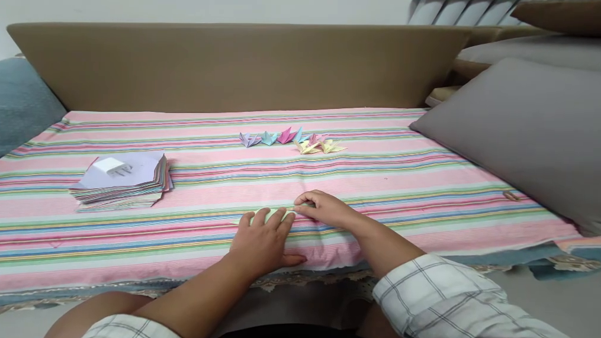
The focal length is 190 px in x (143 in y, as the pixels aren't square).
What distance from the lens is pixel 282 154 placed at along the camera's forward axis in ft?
1.707

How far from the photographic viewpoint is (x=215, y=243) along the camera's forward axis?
1.050ft

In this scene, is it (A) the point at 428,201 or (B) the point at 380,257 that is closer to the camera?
(B) the point at 380,257

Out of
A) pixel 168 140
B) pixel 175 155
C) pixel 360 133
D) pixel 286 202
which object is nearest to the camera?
pixel 286 202

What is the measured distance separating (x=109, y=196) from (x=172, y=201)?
0.358 ft

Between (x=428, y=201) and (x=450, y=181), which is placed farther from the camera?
(x=450, y=181)

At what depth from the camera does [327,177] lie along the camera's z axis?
478 millimetres

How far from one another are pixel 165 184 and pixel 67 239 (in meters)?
0.190

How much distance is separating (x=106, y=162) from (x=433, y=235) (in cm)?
63.9

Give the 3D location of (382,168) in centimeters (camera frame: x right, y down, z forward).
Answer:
(20.8, -0.4, 55.0)

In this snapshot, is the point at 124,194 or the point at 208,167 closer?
the point at 124,194

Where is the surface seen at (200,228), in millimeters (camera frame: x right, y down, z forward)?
(-183, 143, 324)

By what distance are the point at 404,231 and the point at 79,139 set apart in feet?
3.021

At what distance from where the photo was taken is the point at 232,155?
488mm

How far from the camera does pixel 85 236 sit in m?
0.270

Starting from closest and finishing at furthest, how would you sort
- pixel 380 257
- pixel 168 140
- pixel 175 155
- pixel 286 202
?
pixel 380 257, pixel 286 202, pixel 175 155, pixel 168 140

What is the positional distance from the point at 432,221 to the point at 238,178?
0.398 m

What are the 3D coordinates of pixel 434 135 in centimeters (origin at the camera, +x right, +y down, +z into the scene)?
(41.8, -14.8, 69.9)

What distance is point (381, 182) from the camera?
0.488 metres

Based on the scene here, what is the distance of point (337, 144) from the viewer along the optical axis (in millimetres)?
557

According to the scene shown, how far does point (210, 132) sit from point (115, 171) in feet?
0.981

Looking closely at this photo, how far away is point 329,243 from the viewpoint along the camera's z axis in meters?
0.366

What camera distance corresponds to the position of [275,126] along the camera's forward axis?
554 mm
